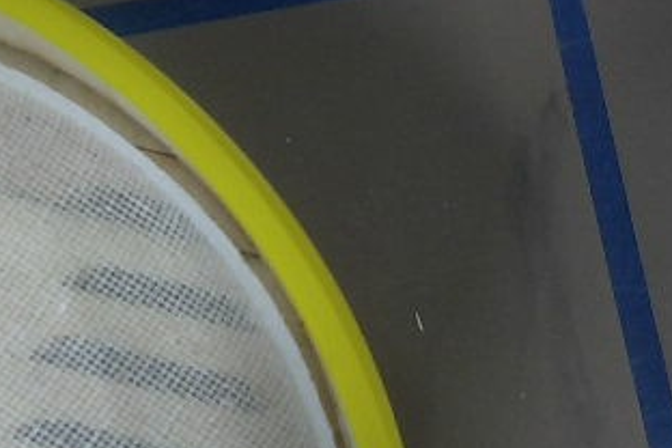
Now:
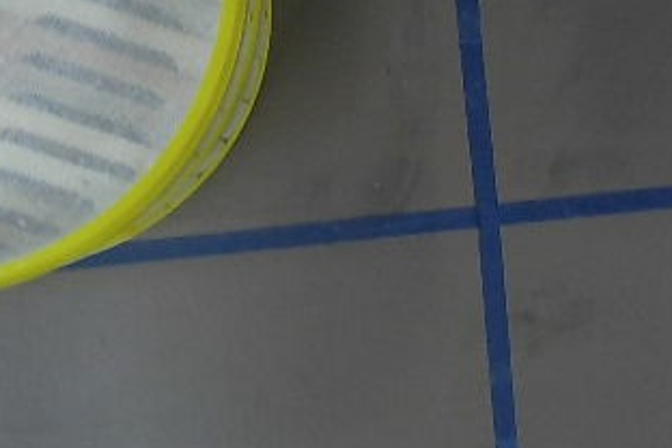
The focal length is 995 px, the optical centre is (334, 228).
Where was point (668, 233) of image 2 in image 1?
out of view
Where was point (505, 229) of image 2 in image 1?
out of view
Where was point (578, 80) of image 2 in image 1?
out of view
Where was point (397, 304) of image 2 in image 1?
out of view
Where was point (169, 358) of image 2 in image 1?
out of view
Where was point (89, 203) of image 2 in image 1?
out of view
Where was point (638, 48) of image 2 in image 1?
out of view
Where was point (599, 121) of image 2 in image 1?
out of view
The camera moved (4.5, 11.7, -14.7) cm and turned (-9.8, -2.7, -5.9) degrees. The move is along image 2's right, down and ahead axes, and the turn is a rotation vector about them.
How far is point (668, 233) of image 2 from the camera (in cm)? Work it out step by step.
In image 1: out of view, so can't triangulate
Estimated depth: about 43.8 cm
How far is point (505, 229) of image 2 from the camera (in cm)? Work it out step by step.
In image 1: out of view, so can't triangulate
Estimated depth: about 43.6 cm
